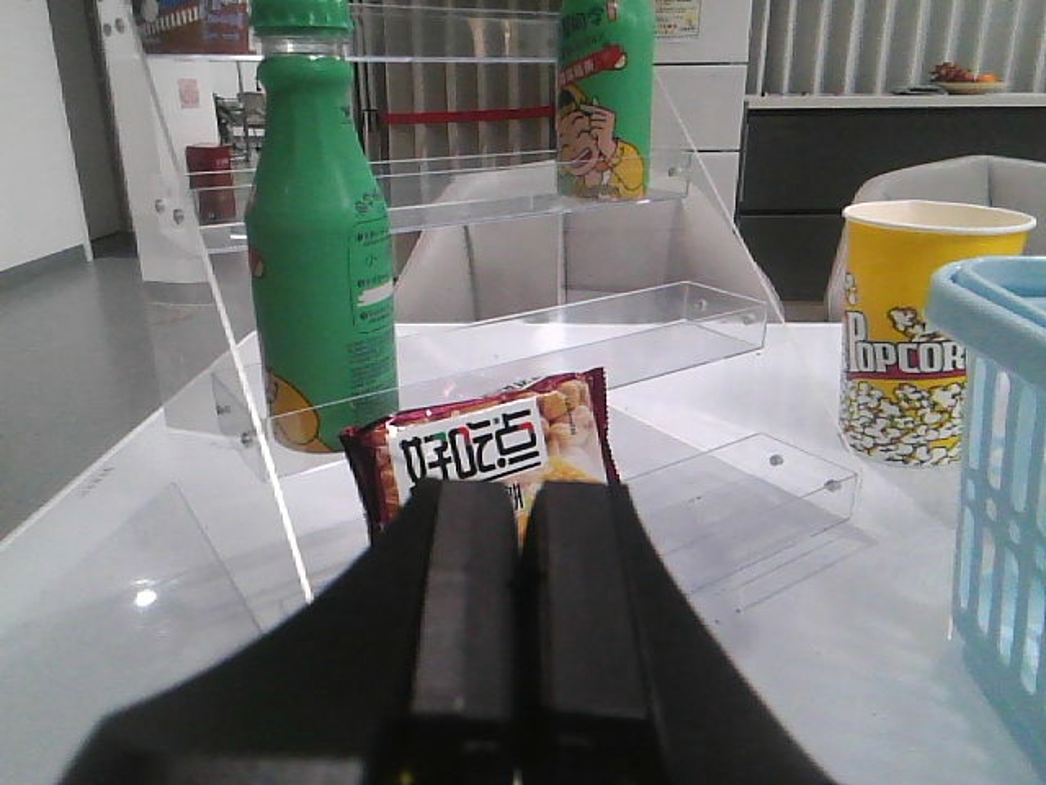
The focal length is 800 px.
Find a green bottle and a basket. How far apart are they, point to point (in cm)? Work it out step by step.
Green bottle: at (319, 264), depth ~ 35.6 cm
Basket: at (997, 475), depth ~ 34.0 cm
Offset in the image plane ~ 30.4 cm
Depth offset = 35.6 - 34.0 = 1.6 cm
Straight-line distance = sqrt(offset in the image plane**2 + depth offset**2) = sqrt(30.4**2 + 1.6**2) = 30.4 cm
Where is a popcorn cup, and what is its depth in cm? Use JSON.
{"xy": [899, 336], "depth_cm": 55.5}
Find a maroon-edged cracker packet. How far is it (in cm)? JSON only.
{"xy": [492, 450], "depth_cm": 37.4}
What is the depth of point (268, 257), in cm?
35.9
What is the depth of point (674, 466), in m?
0.589
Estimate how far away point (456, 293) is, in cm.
104.7
